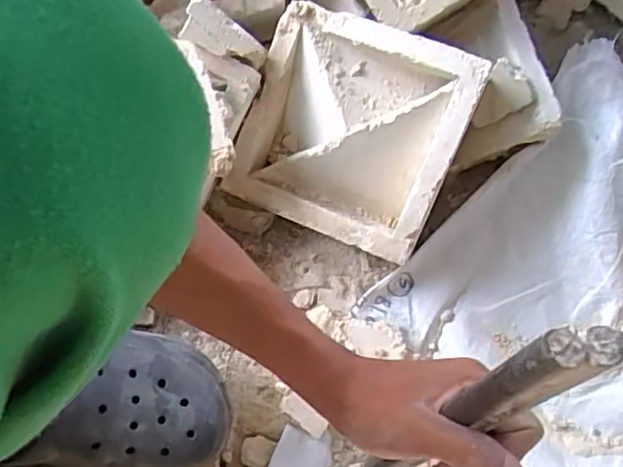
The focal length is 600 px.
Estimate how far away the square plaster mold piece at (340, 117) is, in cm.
60.2
